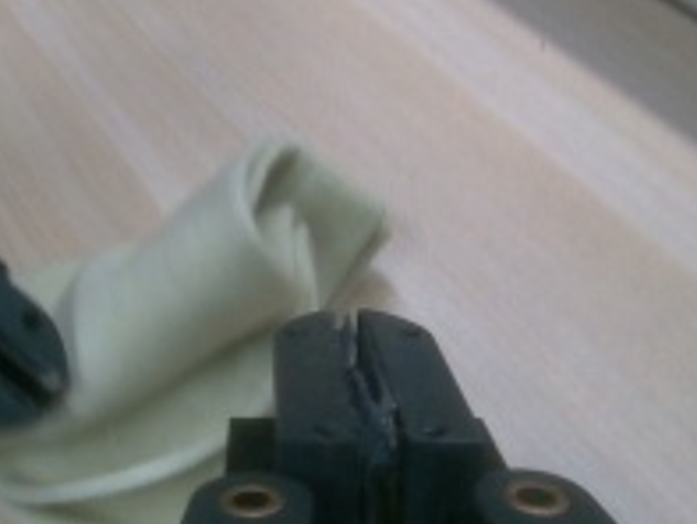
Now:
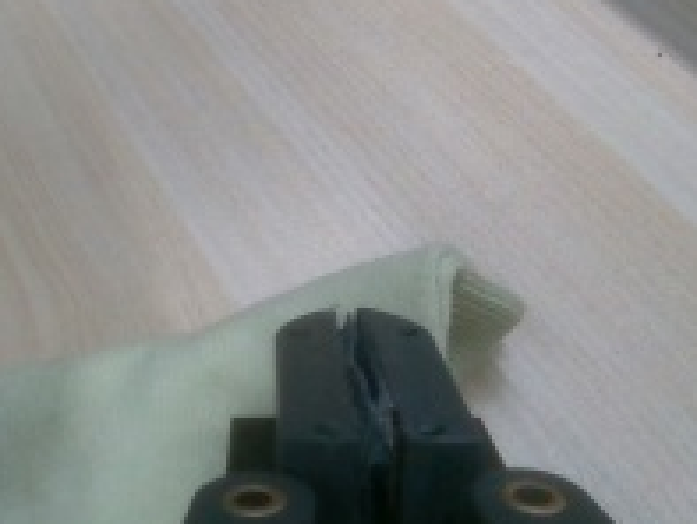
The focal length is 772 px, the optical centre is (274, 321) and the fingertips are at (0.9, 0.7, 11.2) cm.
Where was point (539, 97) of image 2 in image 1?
[444, 84]
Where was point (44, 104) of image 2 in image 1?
[33, 115]
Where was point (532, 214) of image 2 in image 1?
[439, 175]
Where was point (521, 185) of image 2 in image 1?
[431, 154]
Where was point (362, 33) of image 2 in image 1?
[297, 41]
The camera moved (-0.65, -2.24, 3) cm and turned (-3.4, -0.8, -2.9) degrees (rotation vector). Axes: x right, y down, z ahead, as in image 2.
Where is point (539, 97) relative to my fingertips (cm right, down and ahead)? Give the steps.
Same point in image 1: (444, 84)
Lens distortion: small
Corrected for the turn = (444, 84) rotated by (3.4, 0.8, 2.9) degrees = (472, 41)
Parallax in x = 472 - 539 = -67 px
Pixels from centre = 472 - 274 = 198 px
Depth = (focal length * move right - pixels from centre * move ahead) / parallax = (772 * (-0.65) - 198 * 3) / (-67) = (-501.8 - 594) / (-67) = -1095.8 / (-67) = 16.4 cm
Right of the camera = (x - centre x) * depth / focal length = (539 - 274) * 16.4 / 772 = 5.6 cm
Down from the camera = (y - centre y) * depth / focal length = (97 - 321) * 16.4 / 772 = -4.8 cm
Offset = (right, down, depth) - fingertips = (5.6, -4.8, 16.4) - (0.9, 0.7, 11.2) = (4.7, -5.5, 5.2) cm
Would closing now pinch that exact spot? no
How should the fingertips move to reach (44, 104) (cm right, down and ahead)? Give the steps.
Same point in image 1: (33, 115)
Lens distortion: small
Corrected for the turn = (33, 115) rotated by (3.4, 0.8, 2.9) degrees = (53, 54)
Parallax in y = 54 - 104 = -50 px
Pixels from centre = 54 - 321 = -267 px
Depth = (focal length * move down - pixels from centre * move ahead) / parallax = (772 * (-2.24) - (-267) * 3) / (-50) = (-1729.28 - (-801)) / (-50) = -928.28 / (-50) = 18.6 cm
Right of the camera = (x - centre x) * depth / focal length = (44 - 274) * 18.6 / 772 = -5.5 cm
Down from the camera = (y - centre y) * depth / focal length = (104 - 321) * 18.6 / 772 = -5.2 cm
Offset = (right, down, depth) - fingertips = (-5.5, -5.2, 18.6) - (0.9, 0.7, 11.2) = (-6.4, -5.9, 7.4) cm
Would closing now pinch that exact spot? no
